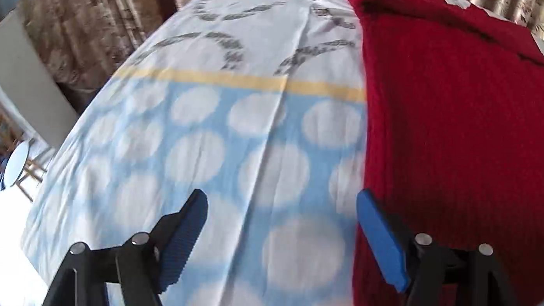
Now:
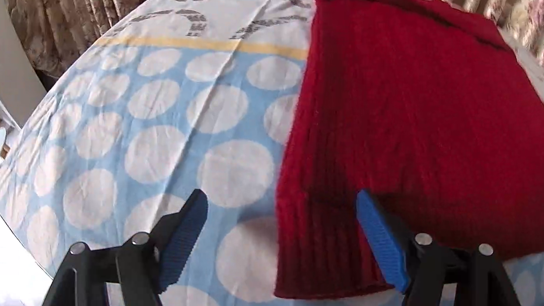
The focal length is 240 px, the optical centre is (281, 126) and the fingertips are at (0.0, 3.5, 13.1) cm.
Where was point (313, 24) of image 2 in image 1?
[365, 51]
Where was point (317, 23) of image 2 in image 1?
[368, 50]
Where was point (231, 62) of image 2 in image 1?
[282, 109]
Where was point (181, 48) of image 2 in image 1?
[218, 86]
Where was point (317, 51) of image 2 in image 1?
[374, 87]
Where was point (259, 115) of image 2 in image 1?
[323, 182]
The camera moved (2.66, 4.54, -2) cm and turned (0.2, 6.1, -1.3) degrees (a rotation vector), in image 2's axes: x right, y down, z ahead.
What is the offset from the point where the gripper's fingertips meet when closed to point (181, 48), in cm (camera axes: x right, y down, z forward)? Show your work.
In image 1: (218, 86)
Lens distortion: too large to triangulate
Estimated depth ≈ 23.2 cm
Right of the camera ≈ -10.7 cm
Down from the camera ≈ -8.4 cm
From the fingertips = (right, down, depth) - fingertips = (-10.7, -8.4, 23.2) - (0.0, 3.5, 13.1) = (-10.7, -11.9, 10.1) cm
If I closed now, would that point be between the fingertips? no
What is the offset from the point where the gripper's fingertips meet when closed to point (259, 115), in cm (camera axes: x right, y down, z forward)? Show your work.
In image 1: (323, 182)
Lens distortion: small
With the camera's turn undone = (323, 182) rotated by (-0.2, -6.1, 1.3) degrees = (296, 183)
Shift in y = 183 - 115 = 68 px
Pixels from centre = 183 - 126 = 57 px
Depth = (focal length · move down - pixels from centre · move ahead) / shift = (240 · 4.54 - 57 · (-2)) / 68 = (1089.6 - (-114)) / 68 = 1203.6 / 68 = 17.7 cm
Right of the camera = (x - centre x) · depth / focal length = (259 - 281) · 17.7 / 240 = -1.6 cm
Down from the camera = (y - centre y) · depth / focal length = (115 - 126) · 17.7 / 240 = -0.8 cm
From the fingertips = (right, down, depth) - fingertips = (-1.6, -0.8, 17.7) - (0.0, 3.5, 13.1) = (-1.6, -4.3, 4.6) cm
If I closed now, would that point be between the fingertips? no
